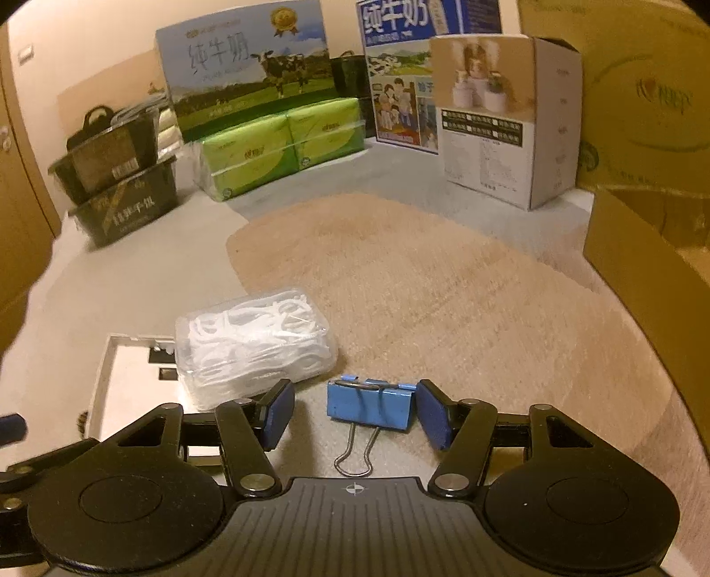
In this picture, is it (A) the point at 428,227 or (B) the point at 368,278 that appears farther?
(A) the point at 428,227

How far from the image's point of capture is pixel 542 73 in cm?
20.9

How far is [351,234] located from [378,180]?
13.7 cm

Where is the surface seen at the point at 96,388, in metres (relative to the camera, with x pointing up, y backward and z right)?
(-0.043, -0.134, -0.138)

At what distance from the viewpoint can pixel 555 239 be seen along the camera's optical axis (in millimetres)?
254

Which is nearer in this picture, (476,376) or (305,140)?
(476,376)

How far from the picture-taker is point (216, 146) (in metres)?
0.380

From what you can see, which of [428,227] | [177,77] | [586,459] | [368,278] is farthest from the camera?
[177,77]

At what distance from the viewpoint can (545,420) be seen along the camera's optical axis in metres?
0.077

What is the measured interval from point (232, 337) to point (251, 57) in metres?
0.459

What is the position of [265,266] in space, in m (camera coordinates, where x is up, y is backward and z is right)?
(0.035, -0.276, -0.076)

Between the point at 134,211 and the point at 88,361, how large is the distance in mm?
300

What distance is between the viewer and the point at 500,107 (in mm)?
256

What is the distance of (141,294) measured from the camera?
0.921 ft

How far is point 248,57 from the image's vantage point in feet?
1.245

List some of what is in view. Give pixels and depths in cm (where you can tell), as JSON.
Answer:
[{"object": "blue binder clip", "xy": [371, 403], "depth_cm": 13.5}, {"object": "flat white box", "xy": [133, 372], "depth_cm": 16.0}, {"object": "open cardboard box", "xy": [643, 275]}]

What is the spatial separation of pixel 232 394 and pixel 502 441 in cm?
12.9

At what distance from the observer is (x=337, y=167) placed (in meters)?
0.457
